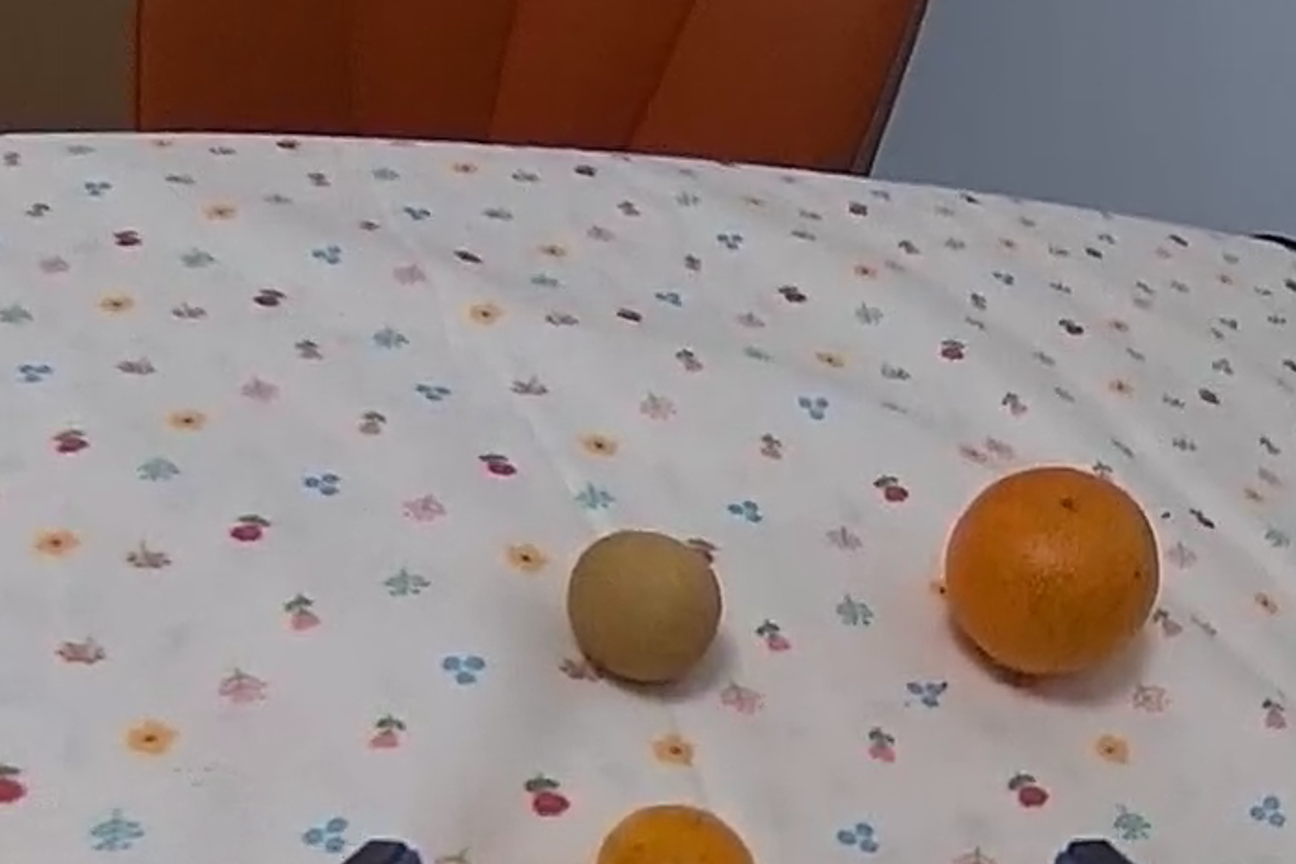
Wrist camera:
I'm about to grab the small orange fruit at (1045, 550). How wide is it? In centimetres, please. Answer in JSON.
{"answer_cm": 4}
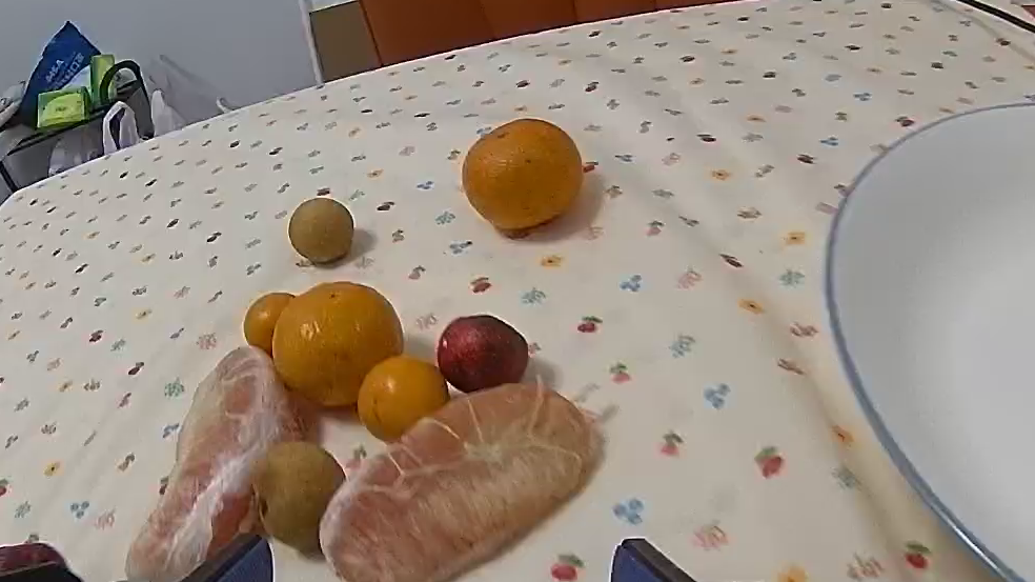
I'm about to grab the peeled pomelo segment at (490, 463). How wide is it? In centimetres, please. Answer in JSON.
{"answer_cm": 4}
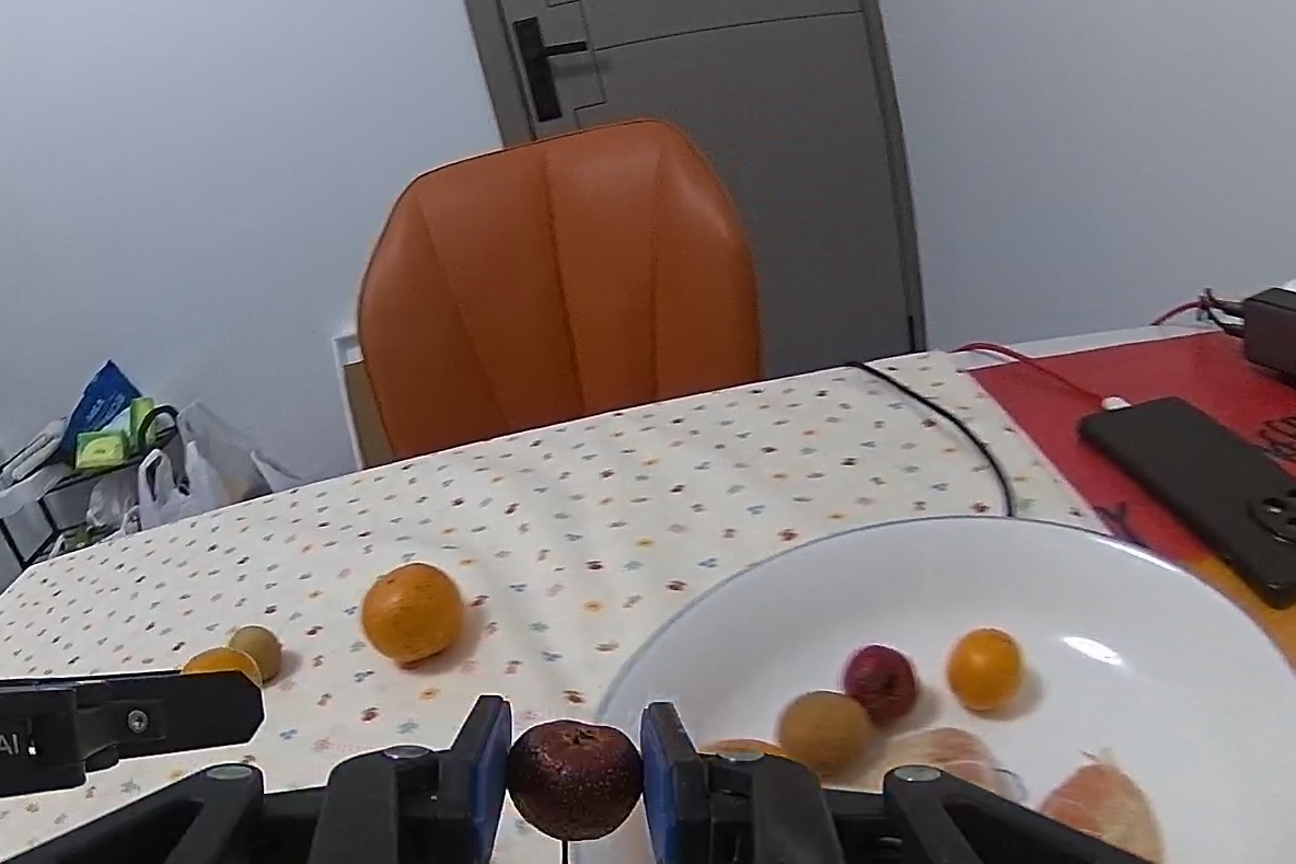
I'm about to grab the small fruit at (408, 612). How wide is it? In centimetres, please. Answer in JSON.
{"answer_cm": 4}
